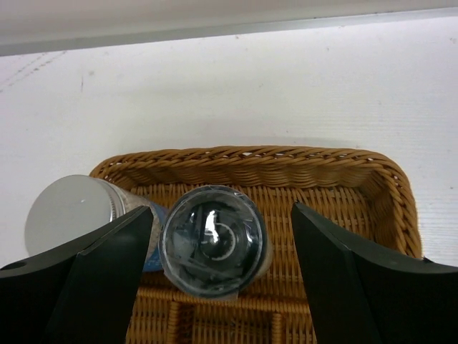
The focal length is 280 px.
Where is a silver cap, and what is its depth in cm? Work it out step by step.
Pixel: (76, 204)
Edges: (25, 227), (112, 189)
Size in pixels = √((112 − 25)² + (227 − 189)²) = 95 px
Physical size ≈ 5.7 cm
Distance = focal length × physical size ÷ size in pixels = 280 × 5.7 ÷ 95 = 16.8 cm
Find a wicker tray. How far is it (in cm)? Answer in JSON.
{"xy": [356, 188], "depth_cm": 26.9}
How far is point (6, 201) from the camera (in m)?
0.36
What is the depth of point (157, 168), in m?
0.28
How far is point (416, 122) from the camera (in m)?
0.29
